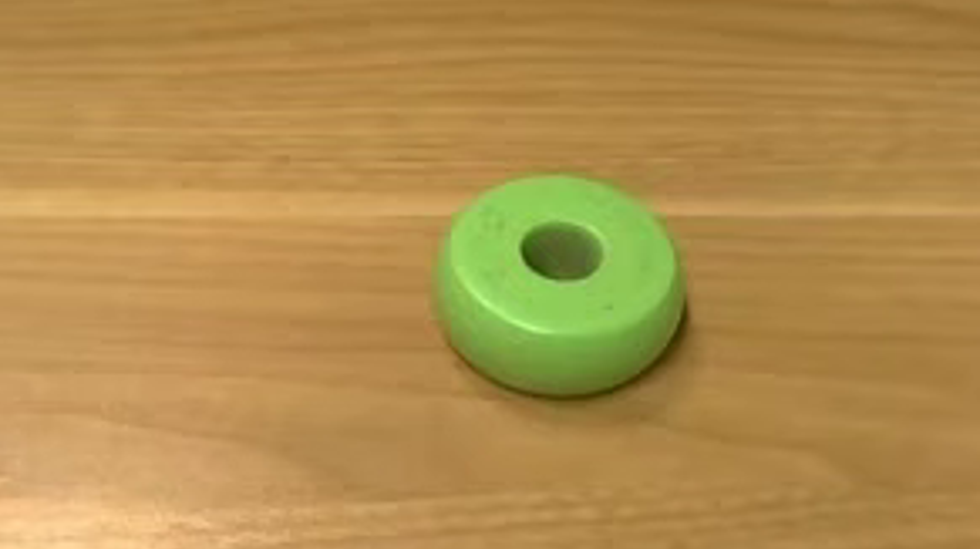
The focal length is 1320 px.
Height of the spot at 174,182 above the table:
0.0 centimeters
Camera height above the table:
21.2 centimeters
